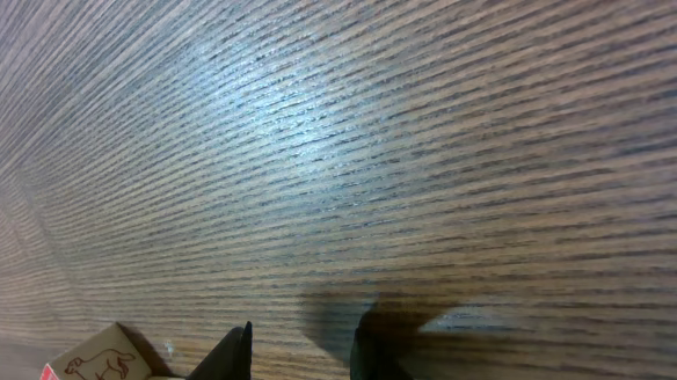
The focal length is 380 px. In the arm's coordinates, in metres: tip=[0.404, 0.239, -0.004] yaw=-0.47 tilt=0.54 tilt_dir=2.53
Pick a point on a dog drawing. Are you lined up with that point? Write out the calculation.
Dog drawing: at (91, 368)
Going straight down, the gripper lands at: (317, 326)
Gap right in the picture ≈ -0.092 m
Gap up in the picture ≈ -0.048 m
Picture right, in the arm's axes = (cos(yaw), sin(yaw)) = (cos(-0.47), sin(-0.47)) = (0.892, -0.453)
Picture up, in the arm's axes = (-sin(yaw), cos(yaw)) = (0.453, 0.892)
Move = gap right × picture right + gap up × picture up = -0.092 × (0.892, -0.453) + (-0.048) × (0.453, 0.892) = (-0.104, -0.001) m
Goal = tip + move = (0.404, 0.239) + (-0.104, -0.001) = (0.300, 0.238) m
Length of the move = √((-0.104)² + (-0.001)²) = 0.104 m
Lined up (within 0.02 m)? 0.104 ≥ 0.02, so no
